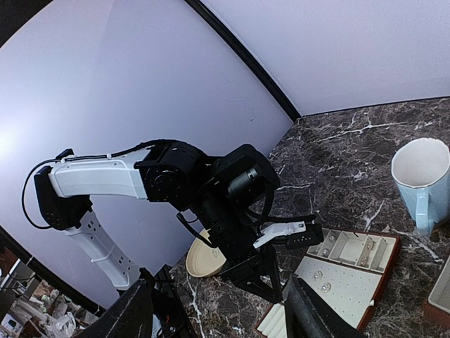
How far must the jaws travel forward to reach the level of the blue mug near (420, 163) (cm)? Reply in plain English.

Depth-wise, along the approach, the blue mug near (420, 163) lies in front of the fingers by 16 cm.

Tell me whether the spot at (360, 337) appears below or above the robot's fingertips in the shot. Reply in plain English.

The spot at (360, 337) appears below the robot's fingertips in the shot.

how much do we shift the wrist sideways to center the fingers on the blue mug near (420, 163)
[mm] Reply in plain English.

The left/right displacement of the blue mug near (420, 163) relative to the tool tip is 267 mm to the right.

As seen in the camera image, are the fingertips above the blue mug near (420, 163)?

No.

